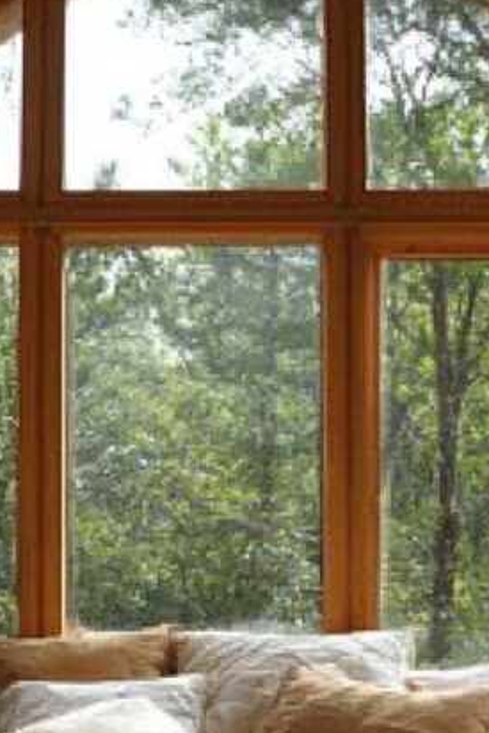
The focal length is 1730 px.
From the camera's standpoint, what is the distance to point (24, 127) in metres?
5.48

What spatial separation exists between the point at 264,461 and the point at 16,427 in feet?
2.56

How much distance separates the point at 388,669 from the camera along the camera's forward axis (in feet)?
15.6

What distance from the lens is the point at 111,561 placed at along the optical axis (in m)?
5.38

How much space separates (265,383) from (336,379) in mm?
223

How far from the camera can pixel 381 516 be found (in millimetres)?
5386

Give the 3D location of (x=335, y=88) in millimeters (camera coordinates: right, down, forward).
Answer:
(282, -863, 5476)

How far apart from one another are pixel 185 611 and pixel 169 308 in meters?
0.95

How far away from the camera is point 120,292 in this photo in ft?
17.9

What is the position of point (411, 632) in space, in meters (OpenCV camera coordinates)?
(0.50, 0.80, 5.15)

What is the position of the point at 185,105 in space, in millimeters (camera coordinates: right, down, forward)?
(-184, -810, 5484)

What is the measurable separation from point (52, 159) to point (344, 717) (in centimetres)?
213

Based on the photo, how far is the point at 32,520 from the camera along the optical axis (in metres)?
5.36

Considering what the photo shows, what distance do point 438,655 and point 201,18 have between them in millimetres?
2120

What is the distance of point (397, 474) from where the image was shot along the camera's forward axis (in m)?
5.40

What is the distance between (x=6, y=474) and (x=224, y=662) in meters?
1.04

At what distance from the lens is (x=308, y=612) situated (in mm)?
5369

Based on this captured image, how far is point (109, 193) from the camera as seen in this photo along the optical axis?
5.45 meters
